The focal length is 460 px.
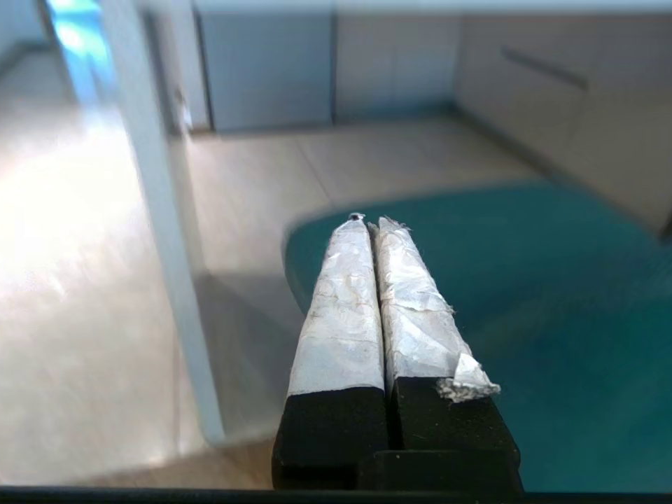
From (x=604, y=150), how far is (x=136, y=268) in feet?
5.554

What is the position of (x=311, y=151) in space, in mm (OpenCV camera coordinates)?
(-121, -485, 2201)

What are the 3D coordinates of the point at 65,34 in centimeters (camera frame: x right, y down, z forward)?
(-229.6, -184.5, 380.4)

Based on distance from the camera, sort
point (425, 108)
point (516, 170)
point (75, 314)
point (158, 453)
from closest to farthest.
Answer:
point (158, 453) < point (75, 314) < point (516, 170) < point (425, 108)

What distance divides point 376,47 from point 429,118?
50.1cm

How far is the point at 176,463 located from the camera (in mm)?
902

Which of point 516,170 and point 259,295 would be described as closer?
point 259,295

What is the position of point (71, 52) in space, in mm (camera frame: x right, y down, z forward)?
(-2048, -1545, 3465)

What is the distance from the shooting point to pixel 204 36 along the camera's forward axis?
79.74 inches

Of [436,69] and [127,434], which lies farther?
[436,69]

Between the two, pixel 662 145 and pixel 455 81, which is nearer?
pixel 662 145

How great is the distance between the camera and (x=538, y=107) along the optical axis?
1970mm

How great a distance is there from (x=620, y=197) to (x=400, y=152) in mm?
963

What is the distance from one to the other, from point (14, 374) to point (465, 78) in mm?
2375

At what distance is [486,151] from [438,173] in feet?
1.272

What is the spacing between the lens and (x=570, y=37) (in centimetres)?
175.4

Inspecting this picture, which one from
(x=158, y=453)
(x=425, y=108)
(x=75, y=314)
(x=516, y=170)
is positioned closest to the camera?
(x=158, y=453)

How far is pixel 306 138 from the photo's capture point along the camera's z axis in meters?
2.327

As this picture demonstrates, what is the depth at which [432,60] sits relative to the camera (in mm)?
2490

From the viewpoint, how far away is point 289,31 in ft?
6.940

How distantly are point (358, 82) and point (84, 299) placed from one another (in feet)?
5.831

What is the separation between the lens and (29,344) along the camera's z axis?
3.737 feet

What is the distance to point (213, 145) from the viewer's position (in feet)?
7.295
